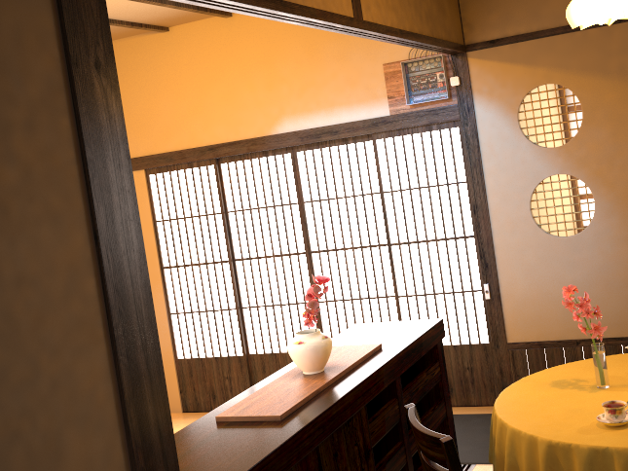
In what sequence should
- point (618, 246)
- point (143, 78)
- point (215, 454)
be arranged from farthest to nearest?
point (143, 78) > point (618, 246) > point (215, 454)

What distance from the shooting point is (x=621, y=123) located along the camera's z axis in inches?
212

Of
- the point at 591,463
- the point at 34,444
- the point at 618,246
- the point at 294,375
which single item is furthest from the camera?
the point at 618,246

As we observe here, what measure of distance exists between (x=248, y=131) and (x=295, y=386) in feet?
11.3

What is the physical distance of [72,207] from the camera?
86.5 inches

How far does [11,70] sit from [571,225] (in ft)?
26.4

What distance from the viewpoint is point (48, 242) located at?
2.11m

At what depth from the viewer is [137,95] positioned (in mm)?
6919

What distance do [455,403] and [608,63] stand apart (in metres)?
2.56

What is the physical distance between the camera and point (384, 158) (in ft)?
26.7

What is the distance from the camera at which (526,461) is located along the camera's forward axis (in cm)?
334

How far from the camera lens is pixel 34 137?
6.89 ft

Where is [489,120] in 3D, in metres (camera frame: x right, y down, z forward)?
(1.18, -0.78, 5.74)

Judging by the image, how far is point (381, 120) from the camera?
606 centimetres

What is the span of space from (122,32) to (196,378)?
2.79 m

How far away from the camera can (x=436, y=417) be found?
420 centimetres

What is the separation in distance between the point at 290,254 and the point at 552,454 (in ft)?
11.8

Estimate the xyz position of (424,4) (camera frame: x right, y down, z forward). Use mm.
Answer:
(657, -1369, 5034)

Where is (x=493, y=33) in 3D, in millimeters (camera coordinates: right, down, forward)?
(1193, -1345, 5651)

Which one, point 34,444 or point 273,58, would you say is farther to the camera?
point 273,58

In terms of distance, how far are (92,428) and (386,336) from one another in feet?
7.13

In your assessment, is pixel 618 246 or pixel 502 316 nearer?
pixel 618 246

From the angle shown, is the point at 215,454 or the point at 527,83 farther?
the point at 527,83
